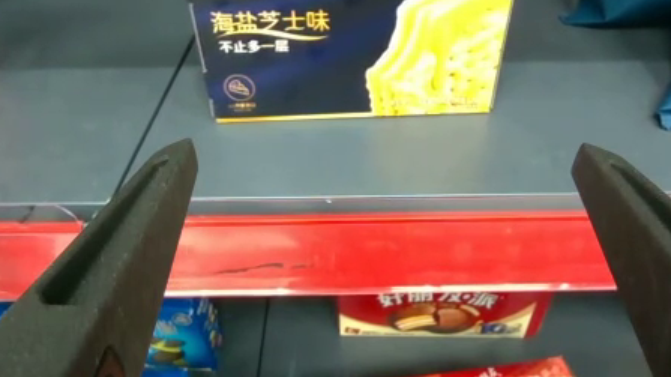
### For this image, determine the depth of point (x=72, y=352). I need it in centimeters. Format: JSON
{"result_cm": 6.9}

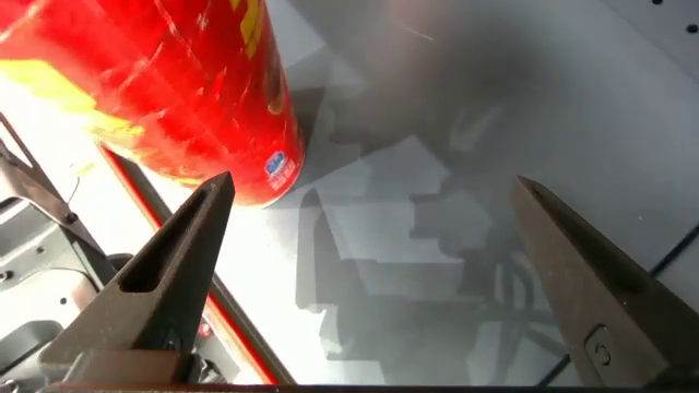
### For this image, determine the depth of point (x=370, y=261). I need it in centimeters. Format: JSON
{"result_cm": 21.0}

